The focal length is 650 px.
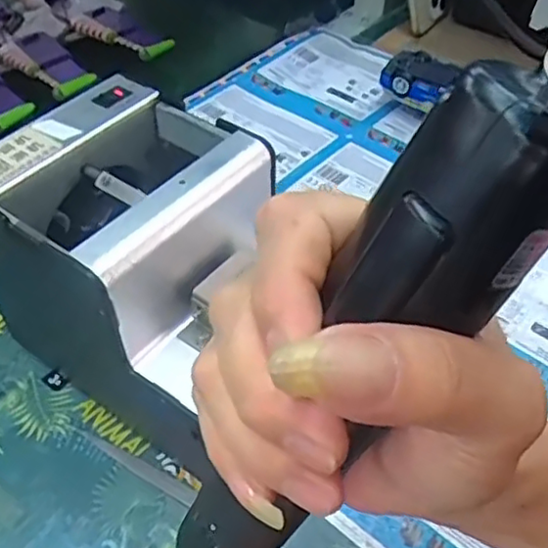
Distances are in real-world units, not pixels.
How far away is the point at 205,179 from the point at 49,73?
38.9 centimetres

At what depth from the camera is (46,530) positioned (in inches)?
13.92

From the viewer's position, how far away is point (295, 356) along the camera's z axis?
0.12m

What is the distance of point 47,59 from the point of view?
65.7cm

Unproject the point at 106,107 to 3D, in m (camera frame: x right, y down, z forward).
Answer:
(-0.096, -0.095, 0.376)

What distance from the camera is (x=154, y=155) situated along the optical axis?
0.40 metres

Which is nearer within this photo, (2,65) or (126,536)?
(126,536)

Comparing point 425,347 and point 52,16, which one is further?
point 52,16

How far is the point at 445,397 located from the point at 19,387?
350 mm

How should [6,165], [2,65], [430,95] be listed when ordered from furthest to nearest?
1. [2,65]
2. [430,95]
3. [6,165]

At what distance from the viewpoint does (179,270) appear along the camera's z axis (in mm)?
347

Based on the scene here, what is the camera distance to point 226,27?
44.26 inches

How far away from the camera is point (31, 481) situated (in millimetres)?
373

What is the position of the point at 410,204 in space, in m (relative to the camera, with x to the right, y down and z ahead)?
(0.028, -0.014, 0.134)

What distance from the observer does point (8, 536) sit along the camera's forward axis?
1.151 ft

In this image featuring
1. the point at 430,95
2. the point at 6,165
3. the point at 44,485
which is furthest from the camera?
the point at 430,95

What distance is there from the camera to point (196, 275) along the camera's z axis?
0.35 m

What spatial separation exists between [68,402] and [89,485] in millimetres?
60

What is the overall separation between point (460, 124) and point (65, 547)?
12.53 inches

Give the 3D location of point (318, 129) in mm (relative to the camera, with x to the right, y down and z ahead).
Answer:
(41, -133, 607)

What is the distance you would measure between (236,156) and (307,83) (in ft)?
1.19

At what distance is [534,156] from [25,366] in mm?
382

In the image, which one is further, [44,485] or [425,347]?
[44,485]
